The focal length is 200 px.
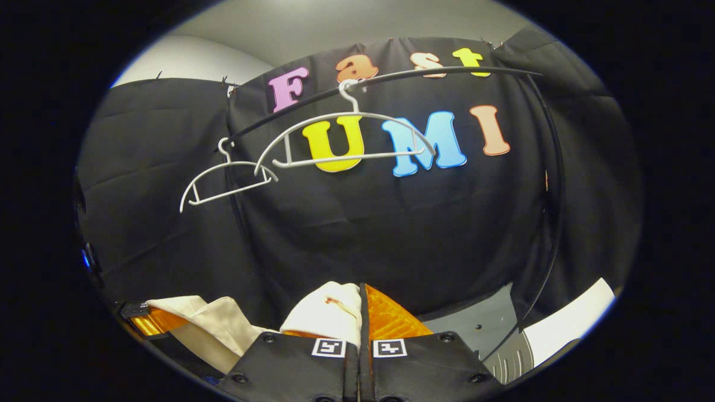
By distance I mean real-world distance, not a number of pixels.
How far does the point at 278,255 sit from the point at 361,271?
484mm

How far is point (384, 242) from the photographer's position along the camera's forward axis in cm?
91.1

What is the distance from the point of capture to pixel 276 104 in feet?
2.937

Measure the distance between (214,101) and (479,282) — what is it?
85.88 inches

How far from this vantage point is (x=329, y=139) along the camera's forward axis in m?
0.887

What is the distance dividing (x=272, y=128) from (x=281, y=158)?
0.219m

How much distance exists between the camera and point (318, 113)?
87.3 centimetres

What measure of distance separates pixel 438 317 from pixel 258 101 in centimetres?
198.3

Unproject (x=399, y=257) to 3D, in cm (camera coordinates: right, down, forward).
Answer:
(21.4, 32.5, 92.1)

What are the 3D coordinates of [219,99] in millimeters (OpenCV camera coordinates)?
(-896, -756, 823)

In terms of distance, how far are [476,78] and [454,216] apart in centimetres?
88.6

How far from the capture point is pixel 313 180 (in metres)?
0.899

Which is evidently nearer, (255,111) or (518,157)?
(518,157)

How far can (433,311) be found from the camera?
1061 millimetres

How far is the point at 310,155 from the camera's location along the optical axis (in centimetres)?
91.7

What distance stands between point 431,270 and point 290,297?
2.941 ft

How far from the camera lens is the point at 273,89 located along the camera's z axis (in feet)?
2.848

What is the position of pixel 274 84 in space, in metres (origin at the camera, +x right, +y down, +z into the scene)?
(-0.494, -0.790, 0.859)

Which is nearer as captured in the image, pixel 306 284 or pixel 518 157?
pixel 518 157

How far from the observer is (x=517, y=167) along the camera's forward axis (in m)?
0.718
